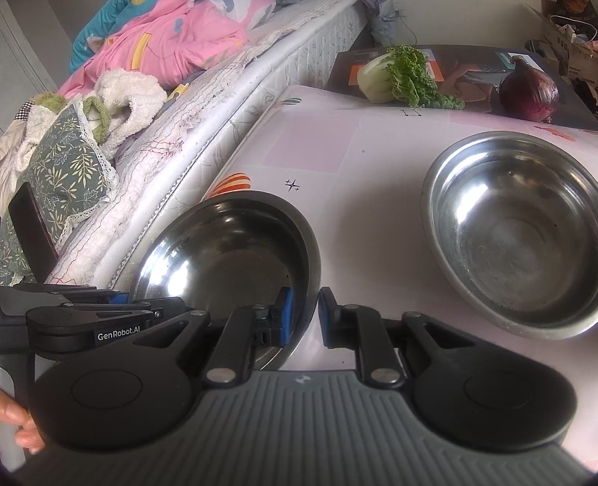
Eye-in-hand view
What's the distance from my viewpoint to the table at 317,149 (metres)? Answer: approximately 0.305 m
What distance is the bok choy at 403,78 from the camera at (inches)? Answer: approximately 12.9 in
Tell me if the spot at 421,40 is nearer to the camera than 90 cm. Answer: no
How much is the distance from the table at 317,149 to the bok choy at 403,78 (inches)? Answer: approximately 6.8 in
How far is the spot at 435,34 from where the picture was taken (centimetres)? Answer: approximately 109.8 cm
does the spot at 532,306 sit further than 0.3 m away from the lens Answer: no
